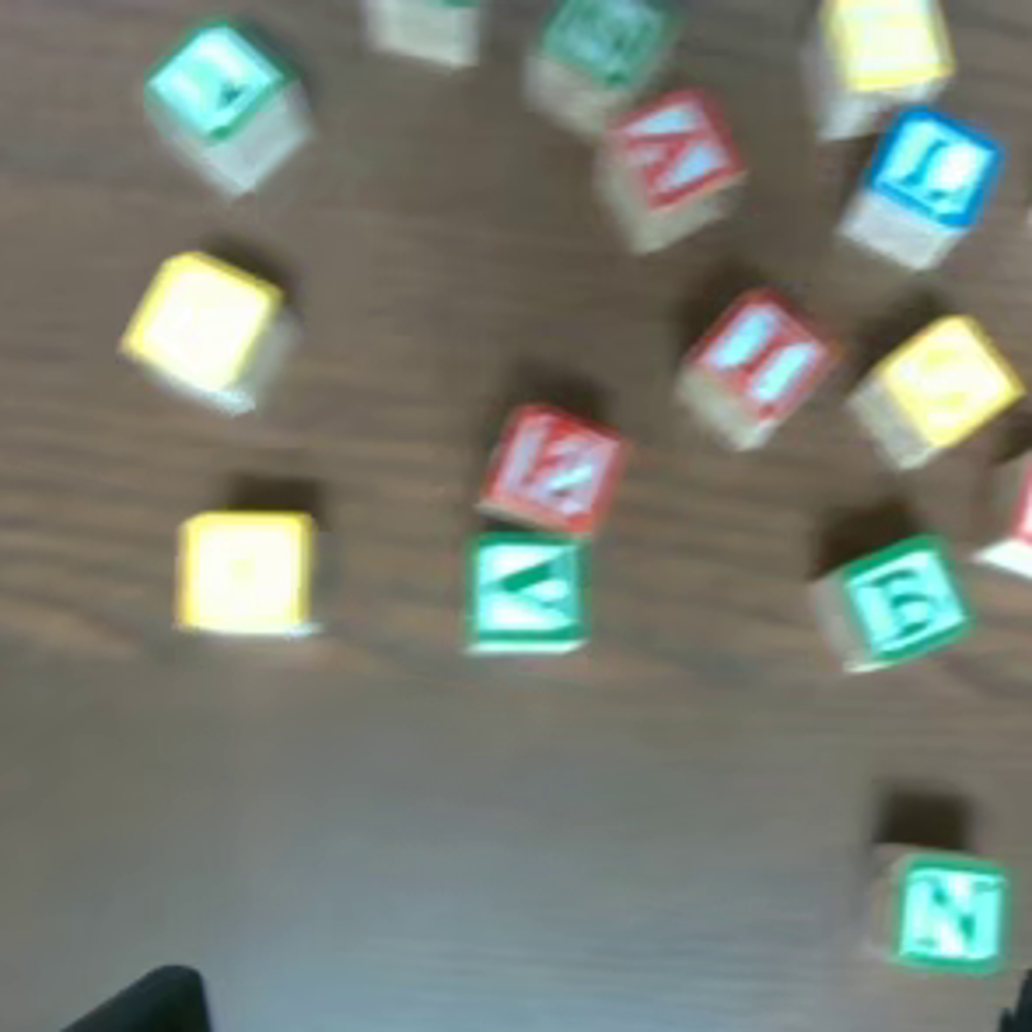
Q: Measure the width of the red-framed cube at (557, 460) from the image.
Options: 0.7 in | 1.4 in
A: 1.4 in
